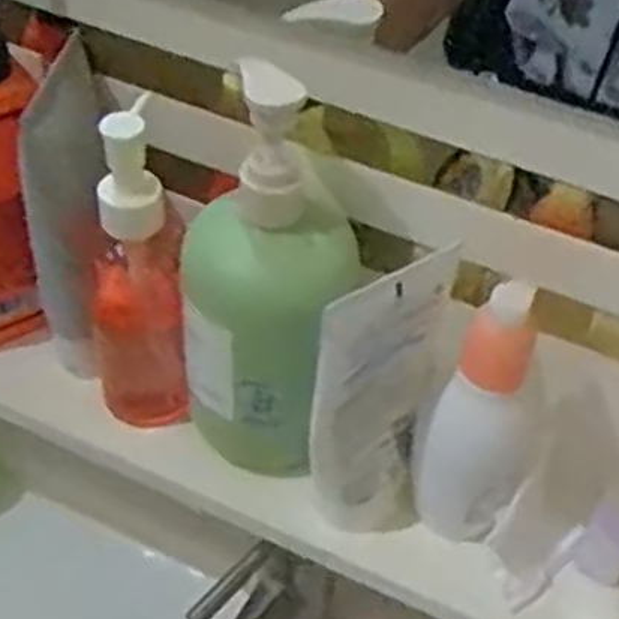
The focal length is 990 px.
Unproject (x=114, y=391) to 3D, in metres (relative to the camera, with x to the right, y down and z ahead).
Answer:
(-0.099, 0.042, 0.507)

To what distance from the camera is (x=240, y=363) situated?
0.440 m

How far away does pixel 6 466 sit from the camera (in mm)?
722

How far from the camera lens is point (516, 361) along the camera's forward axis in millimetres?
442

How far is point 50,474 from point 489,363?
41.0cm

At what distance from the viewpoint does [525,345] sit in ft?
1.444

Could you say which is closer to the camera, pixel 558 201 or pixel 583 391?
pixel 558 201

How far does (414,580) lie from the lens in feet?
1.480

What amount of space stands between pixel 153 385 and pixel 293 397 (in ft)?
0.278

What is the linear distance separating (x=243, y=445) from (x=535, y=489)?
5.57 inches

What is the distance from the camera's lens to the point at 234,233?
1.429 feet

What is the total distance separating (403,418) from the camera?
1.448ft

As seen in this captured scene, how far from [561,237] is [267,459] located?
0.572ft

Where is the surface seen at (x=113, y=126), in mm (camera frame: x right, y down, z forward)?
(-79, -73, 408)

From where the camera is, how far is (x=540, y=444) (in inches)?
18.17

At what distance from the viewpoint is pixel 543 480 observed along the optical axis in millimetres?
466

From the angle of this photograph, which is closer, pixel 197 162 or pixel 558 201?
pixel 558 201

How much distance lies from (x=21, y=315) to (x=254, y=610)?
0.207m

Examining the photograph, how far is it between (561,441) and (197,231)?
0.194m

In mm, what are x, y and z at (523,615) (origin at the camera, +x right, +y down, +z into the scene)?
(95, 136, 432)
